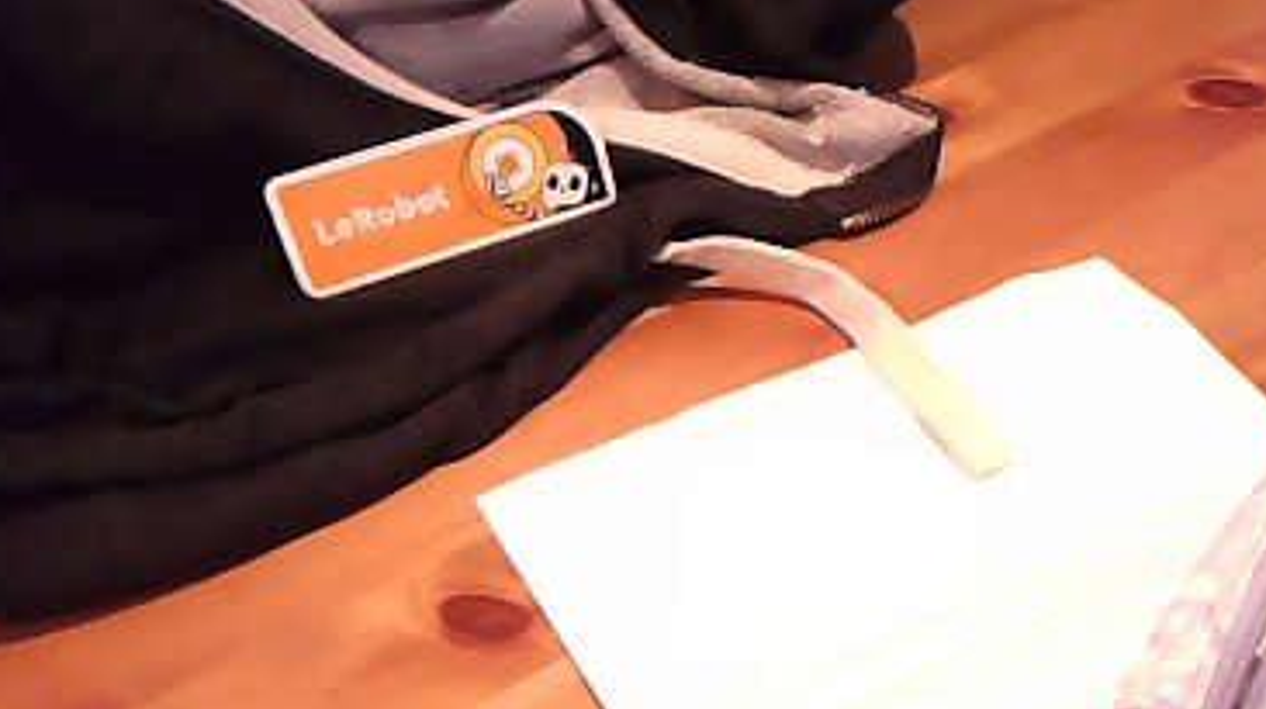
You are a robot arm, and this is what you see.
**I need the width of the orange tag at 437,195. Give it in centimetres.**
3.6 centimetres, roughly.

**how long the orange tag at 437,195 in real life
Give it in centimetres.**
It measures roughly 10.1 centimetres.

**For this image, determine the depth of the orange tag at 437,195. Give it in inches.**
18.4 inches from the camera.

